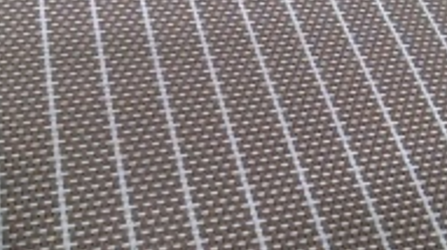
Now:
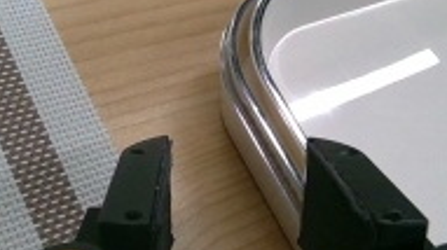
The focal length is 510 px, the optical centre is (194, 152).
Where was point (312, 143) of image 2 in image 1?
on the gripper
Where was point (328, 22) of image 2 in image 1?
out of view
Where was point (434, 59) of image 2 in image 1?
out of view
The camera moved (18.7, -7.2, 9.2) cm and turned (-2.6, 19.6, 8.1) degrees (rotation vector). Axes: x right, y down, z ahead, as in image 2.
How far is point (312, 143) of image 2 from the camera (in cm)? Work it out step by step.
In image 1: it moves with the camera, so can't triangulate
Depth ~ 9.3 cm
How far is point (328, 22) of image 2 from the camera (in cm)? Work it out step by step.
In image 1: out of view, so can't triangulate
Depth ~ 17.2 cm
